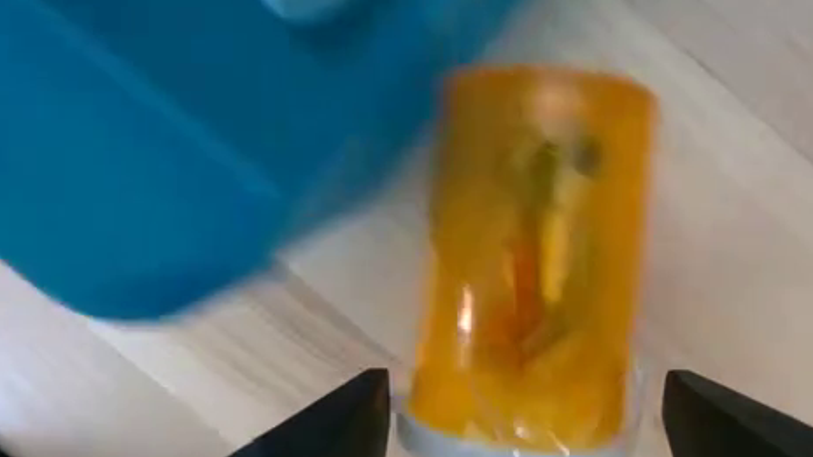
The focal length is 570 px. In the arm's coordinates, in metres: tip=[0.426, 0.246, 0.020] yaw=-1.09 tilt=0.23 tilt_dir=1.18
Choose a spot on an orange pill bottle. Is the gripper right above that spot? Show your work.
Orange pill bottle: pixel (528, 279)
Going straight down, the gripper lands at: (538, 392)
Error right in the image ~ -0.002 m
Error up in the image ~ 0.024 m
Image right, in the arm's axes = (cos(yaw), sin(yaw)) = (cos(-1.09), sin(-1.09)) = (0.462, -0.887)
Image up, in the arm's axes = (-sin(yaw), cos(yaw)) = (0.887, 0.462)
Move = error right * image right + error up * image up = -0.002 * (0.462, -0.887) + 0.024 * (0.887, 0.462) = (0.020, 0.013) m
Goal = tip + move = (0.426, 0.246) + (0.020, 0.013) = (0.446, 0.259) m
Distance to move = sqrt(0.020**2 + 0.013**2) = 0.024 m
Lined up (within 0.02 m)? 0.024 >= 0.02, so no
